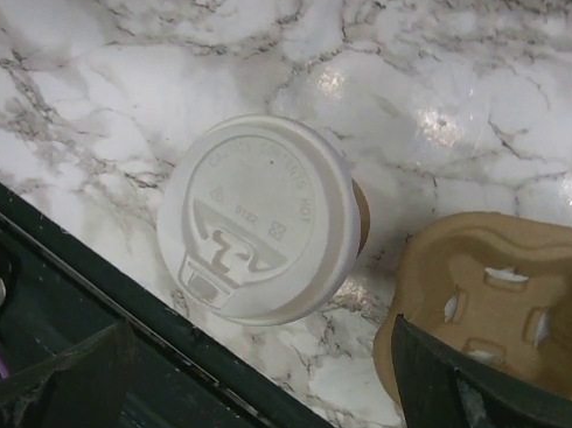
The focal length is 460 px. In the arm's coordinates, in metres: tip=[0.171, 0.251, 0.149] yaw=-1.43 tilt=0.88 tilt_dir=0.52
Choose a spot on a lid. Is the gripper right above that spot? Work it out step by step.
Lid: pixel (259, 215)
Going straight down, the gripper lands at: (305, 314)
Gap right in the image ~ -0.017 m
Gap up in the image ~ 0.041 m
Image right, in the arm's axes = (cos(yaw), sin(yaw)) = (cos(-1.43), sin(-1.43)) = (0.140, -0.990)
Image up, in the arm's axes = (-sin(yaw), cos(yaw)) = (0.990, 0.140)
Move = gap right * image right + gap up * image up = -0.017 * (0.140, -0.990) + 0.041 * (0.990, 0.140) = (0.038, 0.023) m
New position = tip + move = (0.171, 0.251) + (0.038, 0.023) = (0.209, 0.274) m
Distance to move = sqrt(0.038**2 + 0.023**2) = 0.044 m
Lined up (within 0.02 m)? 0.044 >= 0.02, so no
